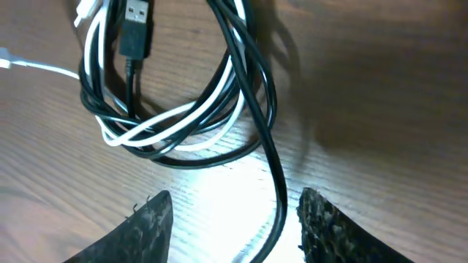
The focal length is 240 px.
Prompt: Please find the distance between the white plug located at (86, 13) and the gripper's fingertips. I need it in centimeters. A rough figure will do. Digits only.
Response: 16

